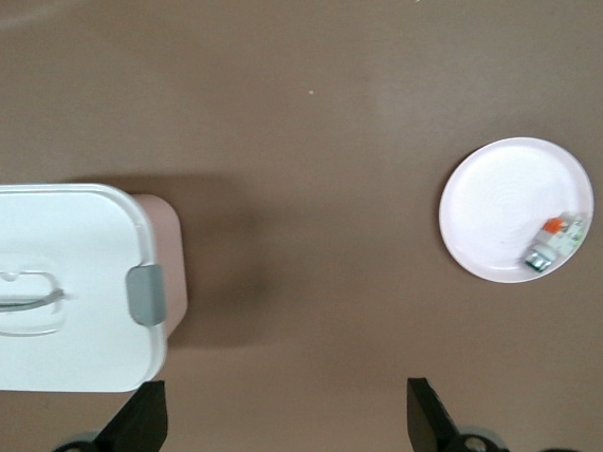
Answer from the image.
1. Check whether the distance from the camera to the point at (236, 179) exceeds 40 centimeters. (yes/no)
Yes
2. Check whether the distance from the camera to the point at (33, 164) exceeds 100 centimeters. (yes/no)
No
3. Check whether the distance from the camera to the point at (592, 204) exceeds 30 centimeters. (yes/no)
Yes
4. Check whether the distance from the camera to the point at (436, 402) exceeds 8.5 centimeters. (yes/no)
Yes
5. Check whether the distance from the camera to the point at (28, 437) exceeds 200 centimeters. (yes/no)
No
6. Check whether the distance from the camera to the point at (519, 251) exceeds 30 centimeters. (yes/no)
Yes
